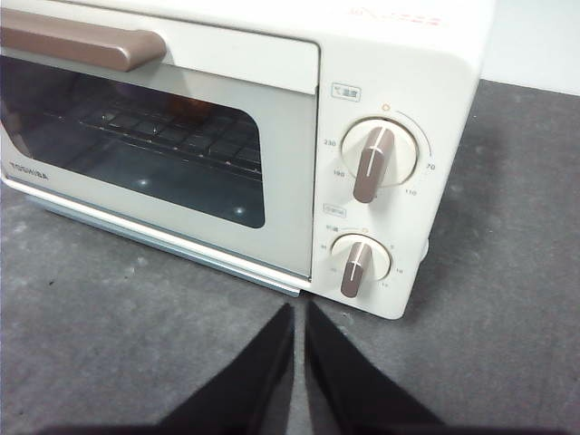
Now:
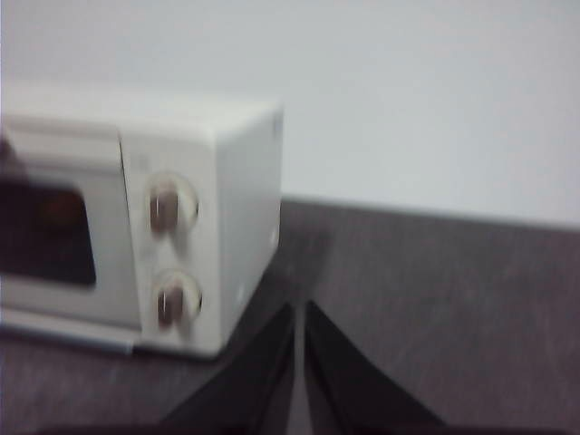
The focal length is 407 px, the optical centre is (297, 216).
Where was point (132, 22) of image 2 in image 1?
out of view
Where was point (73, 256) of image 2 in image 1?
[237, 190]
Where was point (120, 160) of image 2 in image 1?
[315, 78]
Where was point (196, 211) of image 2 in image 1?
[415, 162]
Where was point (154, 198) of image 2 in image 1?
[369, 151]
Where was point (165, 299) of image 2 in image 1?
[355, 267]
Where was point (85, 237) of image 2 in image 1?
[254, 172]
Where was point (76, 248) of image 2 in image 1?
[241, 182]
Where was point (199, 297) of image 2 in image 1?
[393, 262]
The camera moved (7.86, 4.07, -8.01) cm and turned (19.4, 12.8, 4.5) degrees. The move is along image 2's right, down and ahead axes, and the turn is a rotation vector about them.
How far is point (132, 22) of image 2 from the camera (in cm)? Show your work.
Match in image 1: out of view, so can't triangulate
Depth by eye ≈ 67.0 cm
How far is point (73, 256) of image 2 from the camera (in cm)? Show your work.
Match in image 1: (237, 190)
Lens distortion: small
With the camera's turn undone = (237, 190) rotated by (-19.4, -12.8, -4.5) degrees = (138, 343)
Shift in y = 343 - 256 = 87 px
Pixels from centre = 343 - 216 = 127 px
Depth = (focal length * move down - pixels from centre * move ahead) / shift = (407 * 4.07 - 127 * (-8.01)) / 87 = (1656.49 - (-1017.27)) / 87 = 2673.76 / 87 = 30.7 cm
